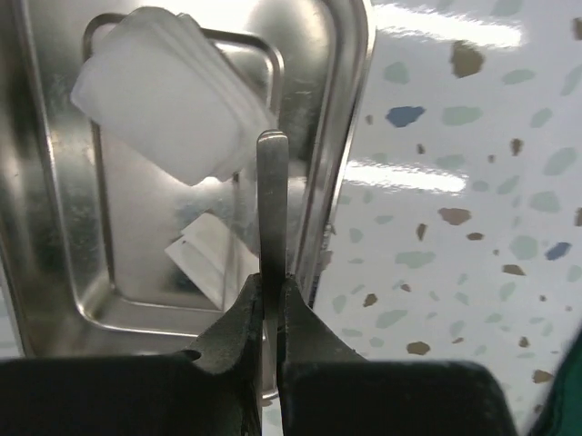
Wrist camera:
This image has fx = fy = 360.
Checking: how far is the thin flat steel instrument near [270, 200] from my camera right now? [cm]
10.7 centimeters
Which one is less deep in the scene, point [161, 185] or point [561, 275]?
Point [161, 185]
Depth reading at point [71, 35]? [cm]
16.4 centimeters
